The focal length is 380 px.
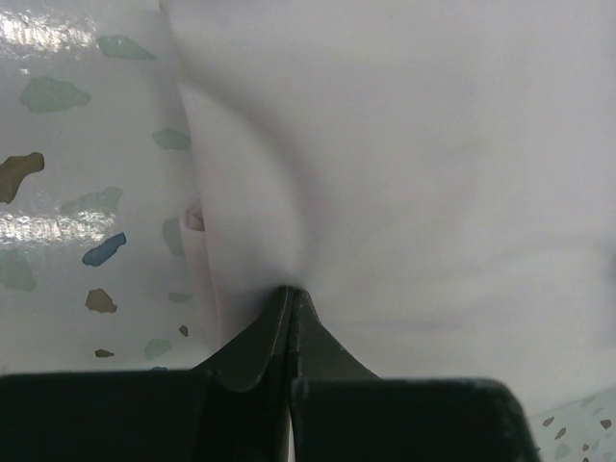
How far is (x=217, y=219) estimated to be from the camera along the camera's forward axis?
13.3 centimetres

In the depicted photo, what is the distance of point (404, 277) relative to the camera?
0.528 ft

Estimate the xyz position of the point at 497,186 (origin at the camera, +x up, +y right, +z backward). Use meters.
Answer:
(0.021, 0.079, -0.162)

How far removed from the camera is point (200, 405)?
0.112 ft

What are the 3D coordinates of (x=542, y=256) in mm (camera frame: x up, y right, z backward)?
(-11, 111, -181)

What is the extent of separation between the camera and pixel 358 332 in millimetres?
166

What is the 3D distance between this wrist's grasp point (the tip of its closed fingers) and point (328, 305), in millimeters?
17

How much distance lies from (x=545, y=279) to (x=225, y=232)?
15.8 centimetres

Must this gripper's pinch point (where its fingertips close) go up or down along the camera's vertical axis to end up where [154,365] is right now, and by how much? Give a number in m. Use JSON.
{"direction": "down", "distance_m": 0.028}

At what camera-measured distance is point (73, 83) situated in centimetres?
10.9

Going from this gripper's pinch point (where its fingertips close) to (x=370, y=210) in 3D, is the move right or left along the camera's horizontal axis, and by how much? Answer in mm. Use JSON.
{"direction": "right", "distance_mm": 30}

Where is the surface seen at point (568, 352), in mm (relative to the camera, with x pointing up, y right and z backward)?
(-66, 141, -206)

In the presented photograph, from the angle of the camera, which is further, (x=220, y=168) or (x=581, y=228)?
(x=581, y=228)

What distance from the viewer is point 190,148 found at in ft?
0.413

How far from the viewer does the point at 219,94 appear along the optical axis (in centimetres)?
12.1

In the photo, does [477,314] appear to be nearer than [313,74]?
No

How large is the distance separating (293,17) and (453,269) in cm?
11.9

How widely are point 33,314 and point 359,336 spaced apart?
12.4cm

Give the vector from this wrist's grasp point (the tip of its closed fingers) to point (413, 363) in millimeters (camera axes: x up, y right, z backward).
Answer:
(-38, 56, -34)

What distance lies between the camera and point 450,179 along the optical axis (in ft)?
0.505

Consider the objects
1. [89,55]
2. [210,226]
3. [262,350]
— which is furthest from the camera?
[210,226]

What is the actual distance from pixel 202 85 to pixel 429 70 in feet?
0.269

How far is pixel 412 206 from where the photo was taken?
5.98 inches

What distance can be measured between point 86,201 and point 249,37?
0.075 metres

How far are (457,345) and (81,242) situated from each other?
0.168 metres

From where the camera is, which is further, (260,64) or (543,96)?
(543,96)

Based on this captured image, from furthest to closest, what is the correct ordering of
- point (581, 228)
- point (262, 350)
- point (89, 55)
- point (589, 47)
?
point (581, 228) → point (589, 47) → point (89, 55) → point (262, 350)
